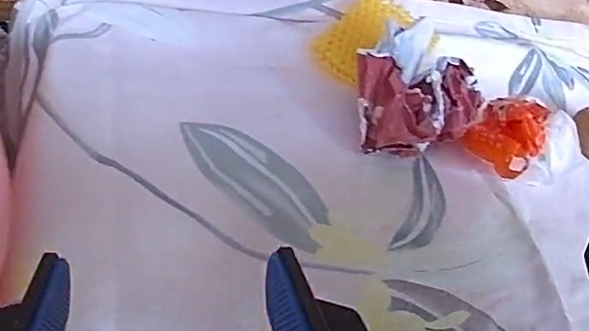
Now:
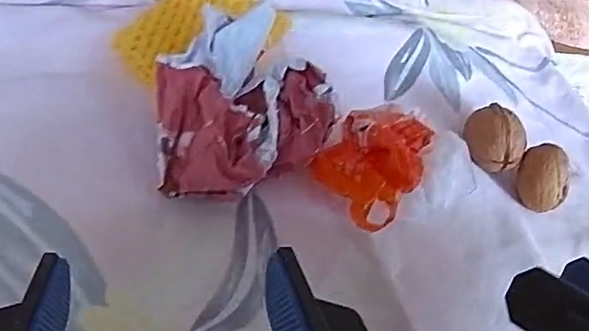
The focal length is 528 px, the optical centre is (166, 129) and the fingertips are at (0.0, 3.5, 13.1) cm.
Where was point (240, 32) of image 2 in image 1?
[411, 37]
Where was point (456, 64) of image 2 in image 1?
[562, 78]
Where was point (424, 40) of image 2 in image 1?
[537, 58]
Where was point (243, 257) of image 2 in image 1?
[421, 199]
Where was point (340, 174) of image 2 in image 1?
[485, 143]
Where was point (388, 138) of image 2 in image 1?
[520, 113]
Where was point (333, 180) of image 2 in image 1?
[480, 148]
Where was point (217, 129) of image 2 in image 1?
[404, 101]
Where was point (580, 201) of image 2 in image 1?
out of view
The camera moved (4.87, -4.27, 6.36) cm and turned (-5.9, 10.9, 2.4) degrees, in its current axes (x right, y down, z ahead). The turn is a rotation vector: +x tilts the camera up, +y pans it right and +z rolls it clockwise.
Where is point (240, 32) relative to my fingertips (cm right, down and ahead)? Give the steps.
Match in image 1: (411, 37)
Lens distortion: too large to triangulate
Depth by eye ≈ 21.1 cm
Right of the camera = (x − centre x) × depth ÷ focal length = (240 − 166) × 21.1 ÷ 528 = 3.0 cm
Down from the camera = (y − centre y) × depth ÷ focal length = (32 − 129) × 21.1 ÷ 528 = -3.9 cm
Offset = (right, down, depth) − fingertips = (3.0, -3.9, 21.1) − (0.0, 3.5, 13.1) = (3.0, -7.4, 8.0) cm
Between the fingers? no
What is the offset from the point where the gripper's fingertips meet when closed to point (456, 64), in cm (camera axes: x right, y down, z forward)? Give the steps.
Match in image 1: (562, 78)
Lens distortion: too large to triangulate
Depth by eye ≈ 28.1 cm
Right of the camera ≈ 17.4 cm
Down from the camera ≈ -3.9 cm
Offset = (right, down, depth) − fingertips = (17.4, -3.9, 28.1) − (0.0, 3.5, 13.1) = (17.4, -7.4, 15.0) cm
Between the fingers? no
